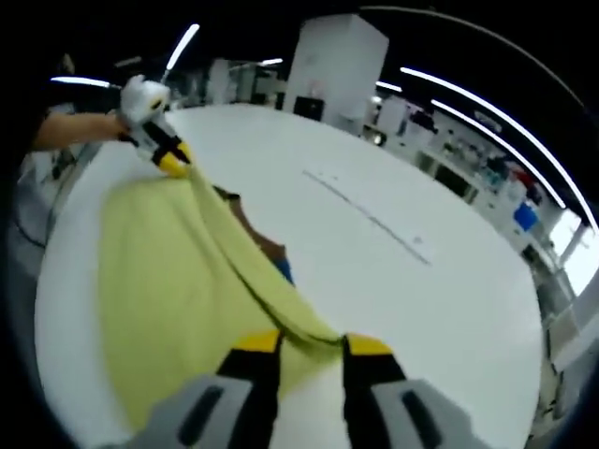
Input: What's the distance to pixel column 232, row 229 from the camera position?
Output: about 195 mm
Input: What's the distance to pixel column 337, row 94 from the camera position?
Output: about 2137 mm
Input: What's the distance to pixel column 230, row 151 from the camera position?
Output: about 422 mm
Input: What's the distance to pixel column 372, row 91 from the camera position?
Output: about 2360 mm
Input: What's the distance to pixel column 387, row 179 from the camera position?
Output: about 493 mm
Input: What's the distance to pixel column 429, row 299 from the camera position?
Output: about 209 mm
